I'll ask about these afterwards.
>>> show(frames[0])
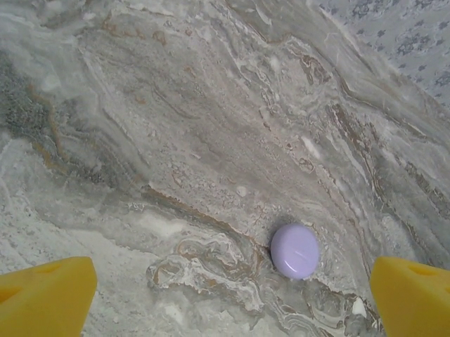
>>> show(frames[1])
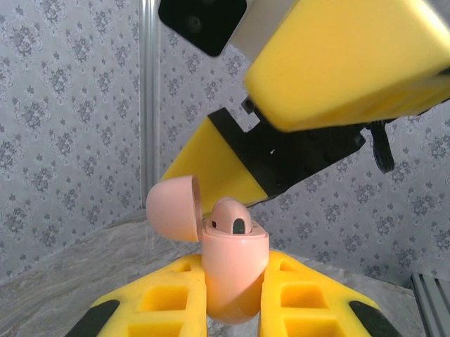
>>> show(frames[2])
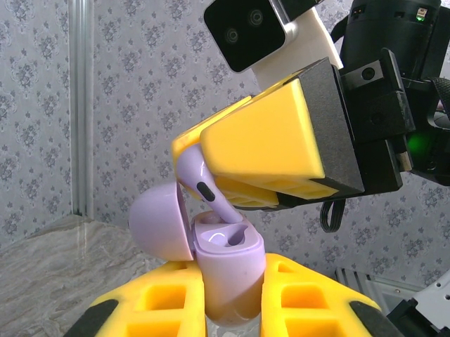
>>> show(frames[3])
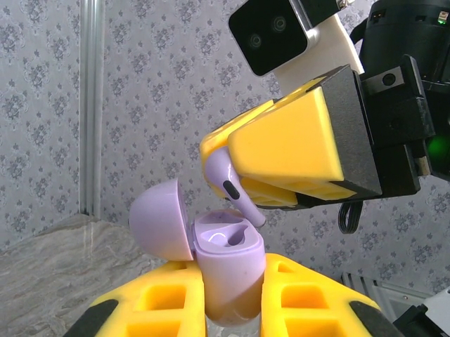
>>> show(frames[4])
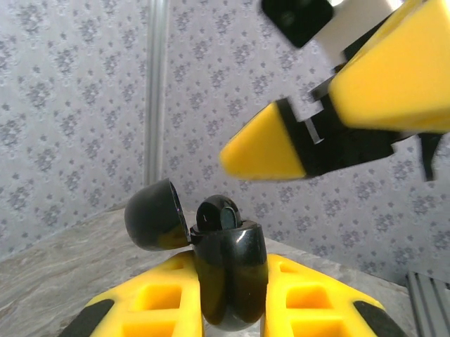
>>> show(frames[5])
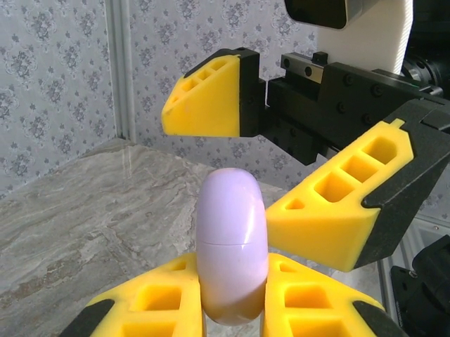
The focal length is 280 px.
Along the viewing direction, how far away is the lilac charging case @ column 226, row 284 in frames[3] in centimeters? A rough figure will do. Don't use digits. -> eight centimetres
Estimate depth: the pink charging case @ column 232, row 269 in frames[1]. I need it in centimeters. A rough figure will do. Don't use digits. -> seven centimetres
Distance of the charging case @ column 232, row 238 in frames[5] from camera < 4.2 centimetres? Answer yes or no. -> no
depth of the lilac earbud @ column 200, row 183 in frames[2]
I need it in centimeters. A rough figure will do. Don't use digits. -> nine centimetres
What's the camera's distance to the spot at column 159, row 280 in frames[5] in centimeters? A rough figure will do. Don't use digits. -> seven centimetres
